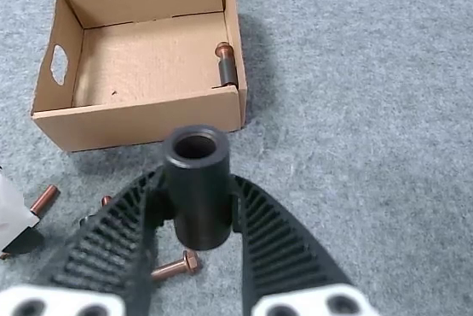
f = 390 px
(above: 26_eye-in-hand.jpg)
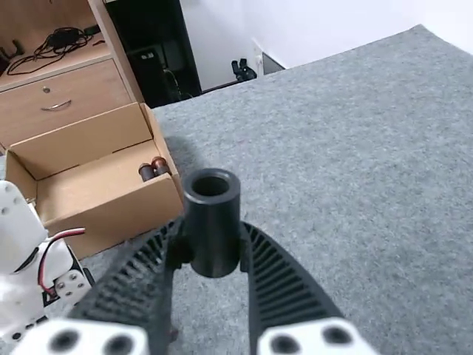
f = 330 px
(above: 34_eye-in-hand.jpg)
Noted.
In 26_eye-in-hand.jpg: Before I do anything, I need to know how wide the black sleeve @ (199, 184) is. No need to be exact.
20 millimetres
